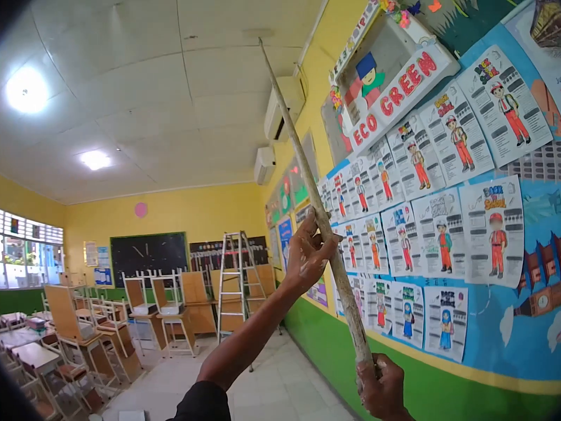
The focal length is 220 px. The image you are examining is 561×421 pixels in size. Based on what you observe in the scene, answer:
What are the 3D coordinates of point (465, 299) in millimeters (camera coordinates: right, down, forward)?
(586, 298, 456)

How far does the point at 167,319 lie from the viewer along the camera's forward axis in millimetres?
3323

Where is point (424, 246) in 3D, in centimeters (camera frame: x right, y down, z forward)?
(52.6, 13.9, 65.5)

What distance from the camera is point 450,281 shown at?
1.752ft

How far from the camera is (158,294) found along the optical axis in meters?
3.404

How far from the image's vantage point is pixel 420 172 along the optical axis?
0.648m

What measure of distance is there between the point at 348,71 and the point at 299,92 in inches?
30.61

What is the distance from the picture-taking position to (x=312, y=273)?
34.0cm

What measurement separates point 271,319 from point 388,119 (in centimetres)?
77.6

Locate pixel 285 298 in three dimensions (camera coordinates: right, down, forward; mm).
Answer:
(7, 147, 339)

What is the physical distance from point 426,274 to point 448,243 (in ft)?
0.529

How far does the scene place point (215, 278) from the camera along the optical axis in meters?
4.757

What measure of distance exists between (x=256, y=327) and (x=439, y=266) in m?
0.651

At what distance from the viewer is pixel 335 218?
53.48 inches

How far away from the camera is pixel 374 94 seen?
837 mm

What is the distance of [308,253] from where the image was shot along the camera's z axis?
0.358m
